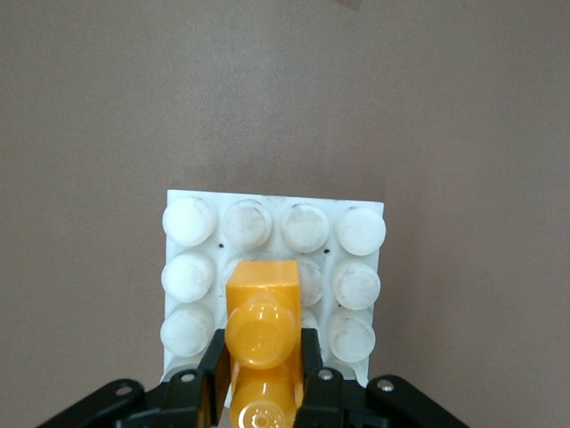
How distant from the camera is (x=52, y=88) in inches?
7.79

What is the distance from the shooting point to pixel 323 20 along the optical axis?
0.201 metres

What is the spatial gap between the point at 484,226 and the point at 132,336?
234 millimetres

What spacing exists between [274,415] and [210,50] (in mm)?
189

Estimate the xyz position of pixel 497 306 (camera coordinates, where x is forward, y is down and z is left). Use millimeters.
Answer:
(225, 58, -138)

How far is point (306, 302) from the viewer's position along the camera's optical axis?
202 mm

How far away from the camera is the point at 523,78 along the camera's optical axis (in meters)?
0.209

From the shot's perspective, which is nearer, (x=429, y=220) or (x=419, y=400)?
(x=419, y=400)

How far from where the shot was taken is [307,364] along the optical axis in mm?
128

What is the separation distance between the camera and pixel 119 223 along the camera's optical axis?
0.208 meters

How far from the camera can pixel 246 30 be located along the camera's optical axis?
19.9 cm

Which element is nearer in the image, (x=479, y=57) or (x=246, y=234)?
(x=246, y=234)

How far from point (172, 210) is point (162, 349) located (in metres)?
0.095

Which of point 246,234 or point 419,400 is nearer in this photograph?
point 419,400

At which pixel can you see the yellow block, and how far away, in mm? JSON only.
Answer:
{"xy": [262, 303], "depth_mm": 131}

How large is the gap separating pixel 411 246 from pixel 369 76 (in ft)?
0.352

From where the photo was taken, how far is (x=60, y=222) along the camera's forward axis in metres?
0.206

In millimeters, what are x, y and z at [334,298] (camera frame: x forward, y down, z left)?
(211, 49, -29)
